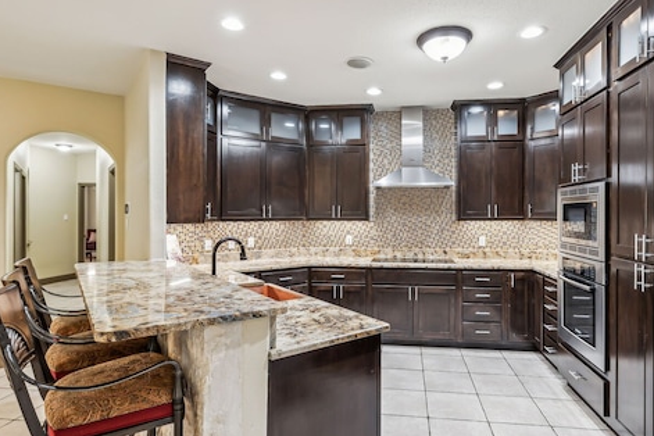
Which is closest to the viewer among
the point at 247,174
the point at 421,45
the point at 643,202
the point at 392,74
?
the point at 643,202

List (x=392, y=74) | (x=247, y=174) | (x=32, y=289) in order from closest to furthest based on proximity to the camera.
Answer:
1. (x=32, y=289)
2. (x=392, y=74)
3. (x=247, y=174)

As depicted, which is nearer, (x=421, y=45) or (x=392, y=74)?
(x=421, y=45)

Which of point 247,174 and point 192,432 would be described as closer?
point 192,432

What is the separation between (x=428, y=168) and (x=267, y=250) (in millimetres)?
2303

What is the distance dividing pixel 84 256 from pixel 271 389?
8910 millimetres

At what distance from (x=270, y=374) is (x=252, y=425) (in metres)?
0.18

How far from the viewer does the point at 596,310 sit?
240cm

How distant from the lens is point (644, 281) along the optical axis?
6.28 feet

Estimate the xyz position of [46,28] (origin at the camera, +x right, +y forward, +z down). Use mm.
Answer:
(-1996, 2889, -1366)

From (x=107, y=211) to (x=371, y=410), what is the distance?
21.7 feet

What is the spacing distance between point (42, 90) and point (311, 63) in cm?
286

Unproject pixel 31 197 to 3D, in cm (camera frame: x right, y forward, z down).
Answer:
(-577, 796, -40)

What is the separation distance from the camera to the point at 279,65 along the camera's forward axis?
3462 millimetres

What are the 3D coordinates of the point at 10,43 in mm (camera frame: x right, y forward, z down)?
(-2463, 3183, -1372)

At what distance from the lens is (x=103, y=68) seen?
3.63m

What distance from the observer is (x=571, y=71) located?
2918 mm

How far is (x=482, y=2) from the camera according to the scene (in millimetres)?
2297

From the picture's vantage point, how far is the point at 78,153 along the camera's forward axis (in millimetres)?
8712

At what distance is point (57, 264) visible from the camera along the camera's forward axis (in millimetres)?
8367

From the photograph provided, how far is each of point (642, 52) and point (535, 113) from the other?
7.20 feet

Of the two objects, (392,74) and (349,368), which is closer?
(349,368)

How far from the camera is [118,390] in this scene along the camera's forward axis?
4.47 feet
